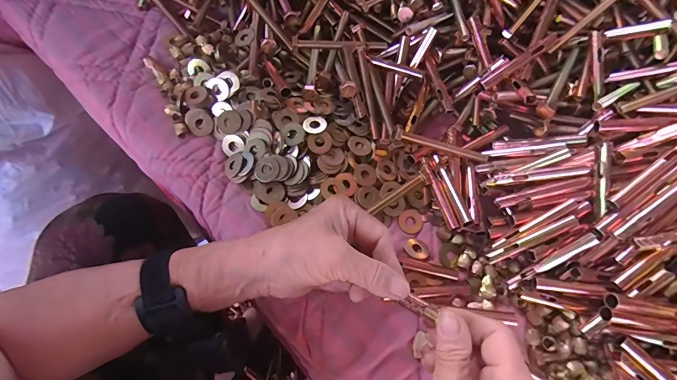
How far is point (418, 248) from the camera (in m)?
0.340
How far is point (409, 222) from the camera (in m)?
0.352
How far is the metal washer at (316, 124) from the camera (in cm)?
35.6
